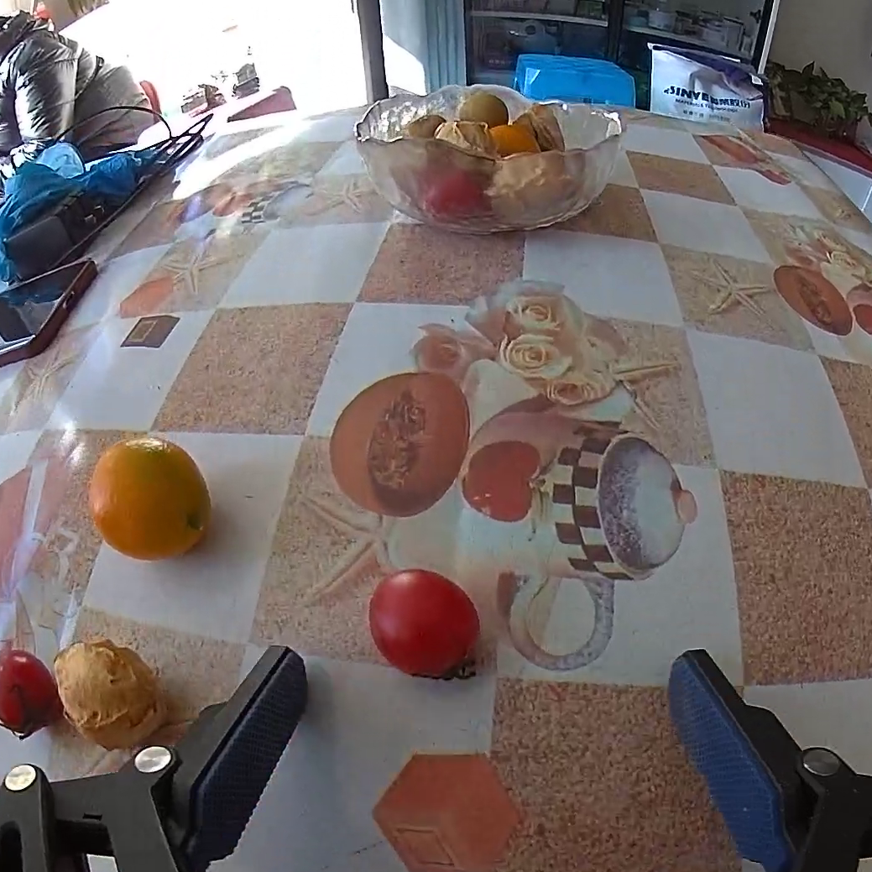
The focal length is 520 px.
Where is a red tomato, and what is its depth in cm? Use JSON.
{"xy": [425, 624], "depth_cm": 10.4}
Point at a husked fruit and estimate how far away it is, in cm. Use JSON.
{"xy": [112, 706], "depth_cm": 9.0}
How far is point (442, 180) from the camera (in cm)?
17.4
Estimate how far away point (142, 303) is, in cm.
19.0
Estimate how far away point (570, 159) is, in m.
0.165
